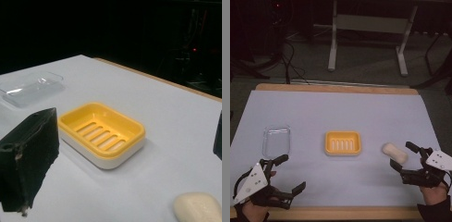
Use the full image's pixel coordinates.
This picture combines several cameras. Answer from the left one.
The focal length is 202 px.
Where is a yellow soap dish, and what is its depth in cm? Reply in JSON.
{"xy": [102, 132], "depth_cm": 34.2}
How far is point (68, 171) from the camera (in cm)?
28.3
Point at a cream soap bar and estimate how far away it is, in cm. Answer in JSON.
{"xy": [198, 208], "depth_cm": 20.4}
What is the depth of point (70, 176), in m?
0.276
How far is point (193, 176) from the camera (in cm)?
28.0
